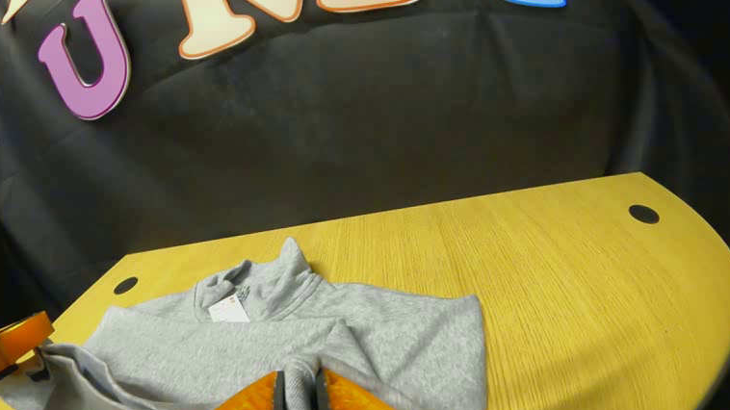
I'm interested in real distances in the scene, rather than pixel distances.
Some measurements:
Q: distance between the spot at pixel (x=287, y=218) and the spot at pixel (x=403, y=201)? Taking depth into account, the spot at pixel (x=287, y=218) and the spot at pixel (x=403, y=201) are 19.5cm apart.
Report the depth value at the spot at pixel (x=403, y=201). The spot at pixel (x=403, y=201) sits 49.5cm from the camera.
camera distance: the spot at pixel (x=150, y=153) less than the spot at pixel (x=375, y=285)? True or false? False
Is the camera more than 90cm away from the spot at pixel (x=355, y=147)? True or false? False
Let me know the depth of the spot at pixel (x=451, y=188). The estimated depth of the spot at pixel (x=451, y=188) from the camera is 48.6cm.
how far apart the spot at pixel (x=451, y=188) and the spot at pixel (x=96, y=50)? distance from the spot at pixel (x=451, y=188) to the spot at pixel (x=96, y=50) is roughly 69.9cm
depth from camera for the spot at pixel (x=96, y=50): Looking through the camera, the spot at pixel (x=96, y=50) is about 33.3cm away.
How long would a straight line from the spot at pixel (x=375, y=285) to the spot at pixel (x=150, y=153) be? The spot at pixel (x=150, y=153) lies at a distance from the spot at pixel (x=375, y=285) of about 45.2cm.
